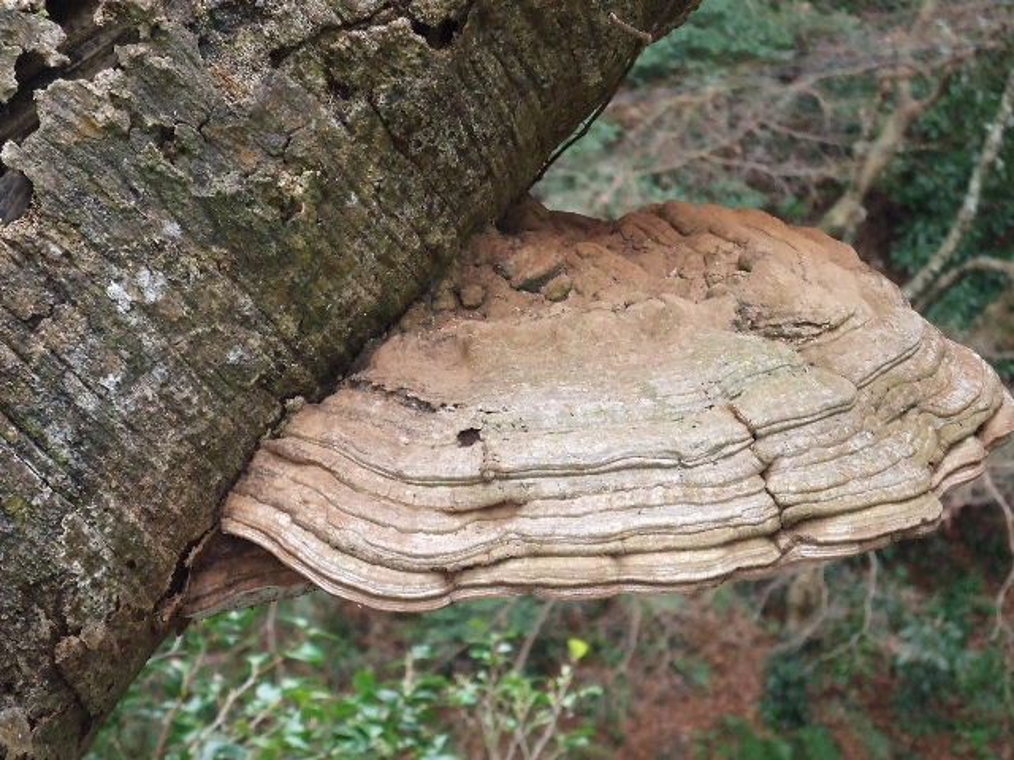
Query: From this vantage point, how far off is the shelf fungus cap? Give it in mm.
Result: 547
